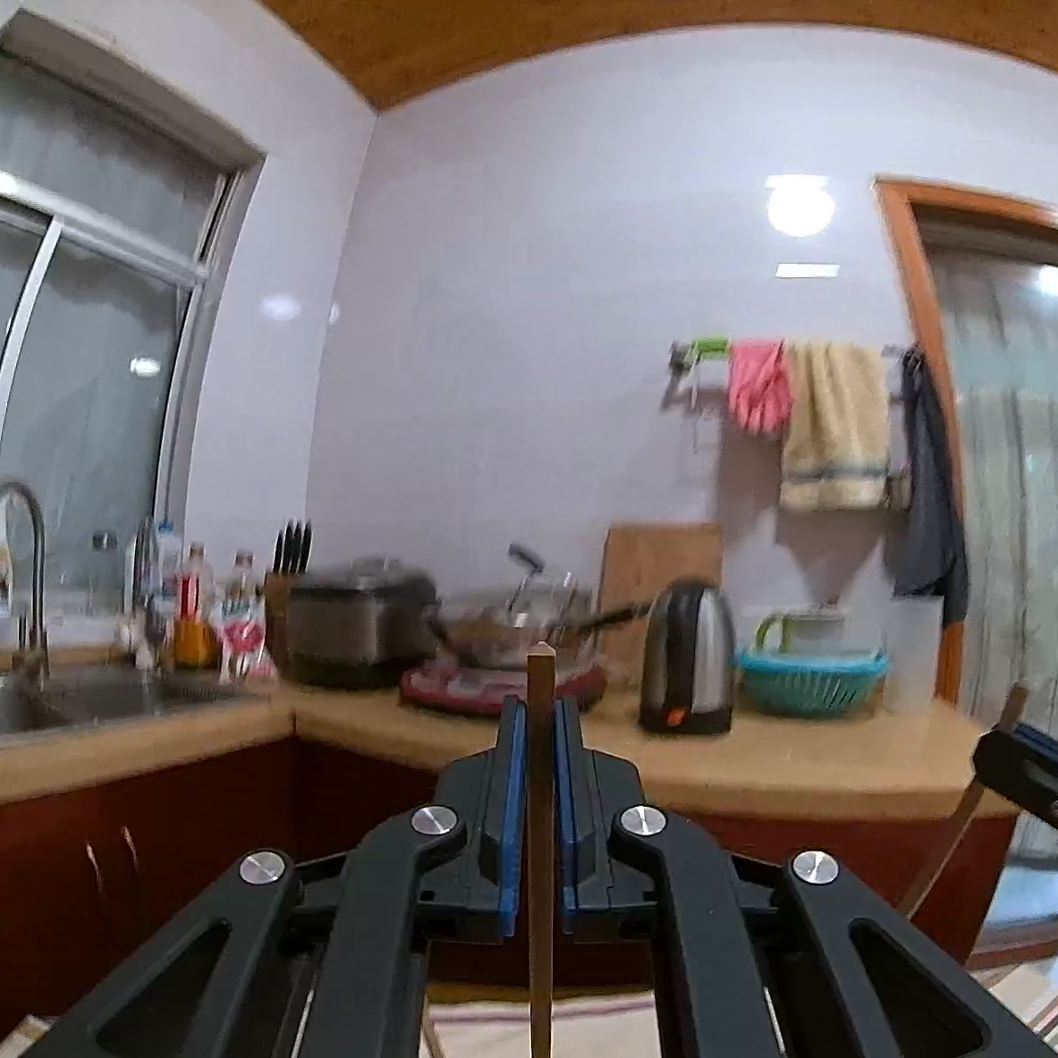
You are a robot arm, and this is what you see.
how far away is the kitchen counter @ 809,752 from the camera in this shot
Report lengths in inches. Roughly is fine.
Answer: About 26 inches from the camera.
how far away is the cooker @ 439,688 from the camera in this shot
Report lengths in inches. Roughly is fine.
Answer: About 34 inches from the camera.
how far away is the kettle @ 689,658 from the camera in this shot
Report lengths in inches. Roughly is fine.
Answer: About 30 inches from the camera.
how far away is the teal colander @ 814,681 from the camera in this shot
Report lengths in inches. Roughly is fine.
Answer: About 32 inches from the camera.
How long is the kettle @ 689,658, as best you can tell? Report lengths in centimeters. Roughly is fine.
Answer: Approximately 23 centimeters.
